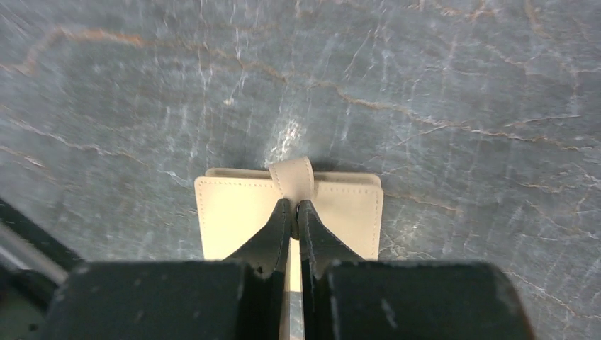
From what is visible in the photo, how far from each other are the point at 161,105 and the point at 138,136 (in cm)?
2.8

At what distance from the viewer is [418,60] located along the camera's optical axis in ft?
0.597

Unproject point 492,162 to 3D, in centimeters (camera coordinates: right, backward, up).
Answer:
(11.2, -17.6, 0.5)

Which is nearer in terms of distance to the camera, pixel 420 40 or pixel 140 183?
pixel 420 40

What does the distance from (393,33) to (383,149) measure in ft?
0.230

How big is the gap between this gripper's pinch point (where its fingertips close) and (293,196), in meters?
0.005

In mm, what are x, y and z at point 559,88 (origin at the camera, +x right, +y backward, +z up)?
(145, -168, 46)

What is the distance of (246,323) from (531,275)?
0.655 feet

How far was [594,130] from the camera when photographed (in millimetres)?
166

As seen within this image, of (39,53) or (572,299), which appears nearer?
(572,299)

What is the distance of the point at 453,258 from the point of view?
18.1cm

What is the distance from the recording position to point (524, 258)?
0.174 meters

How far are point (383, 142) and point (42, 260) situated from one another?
0.908 feet

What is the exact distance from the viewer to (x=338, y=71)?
19.1 centimetres

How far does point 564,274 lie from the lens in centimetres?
17.0

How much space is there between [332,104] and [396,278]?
0.170 metres

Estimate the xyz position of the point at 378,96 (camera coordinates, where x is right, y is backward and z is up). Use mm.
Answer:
(48, -187, 46)

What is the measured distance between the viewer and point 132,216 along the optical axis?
0.223 m

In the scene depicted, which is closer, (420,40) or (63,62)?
(420,40)

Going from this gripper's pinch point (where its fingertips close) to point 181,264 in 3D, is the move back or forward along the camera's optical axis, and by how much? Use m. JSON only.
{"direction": "back", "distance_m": 0.116}

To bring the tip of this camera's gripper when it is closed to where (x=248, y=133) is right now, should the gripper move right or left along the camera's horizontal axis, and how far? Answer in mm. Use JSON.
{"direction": "left", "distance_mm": 33}

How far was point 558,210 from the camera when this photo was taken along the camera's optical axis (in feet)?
0.558

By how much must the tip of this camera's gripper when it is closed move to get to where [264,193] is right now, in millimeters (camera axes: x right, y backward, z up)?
(-18, -21, 5)

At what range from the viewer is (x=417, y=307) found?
3.0cm

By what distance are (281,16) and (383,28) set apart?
6.5 cm
